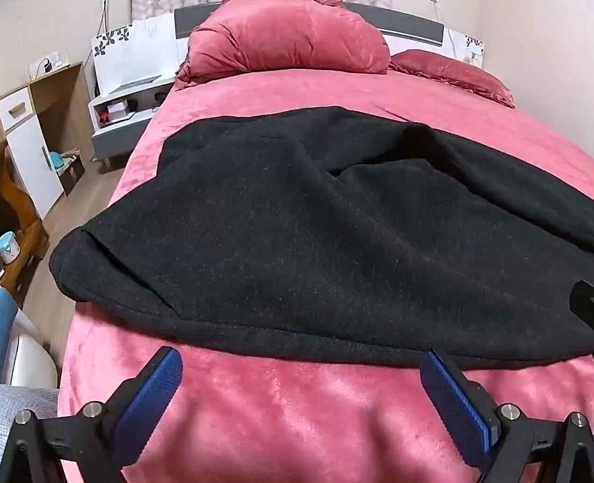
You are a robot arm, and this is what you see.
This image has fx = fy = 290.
[INFO] measured depth of the spot at (265, 246): 8.8 in
[INFO] range to the spot at (376, 257): 8.4 in
[INFO] the spot at (282, 196) z distance from camera: 9.9 in
[INFO] closer to viewer the spot at (120, 337) vs the spot at (500, 234): The spot at (120, 337)
[INFO] distance from the spot at (120, 337) to the spot at (282, 196): 7.2 in
[INFO] Euclidean the spot at (137, 203)–the spot at (334, 179): 7.2 in
[INFO] camera range to the spot at (137, 203): 8.4 in
[INFO] the spot at (265, 246) / the spot at (376, 257) distance: 3.4 in
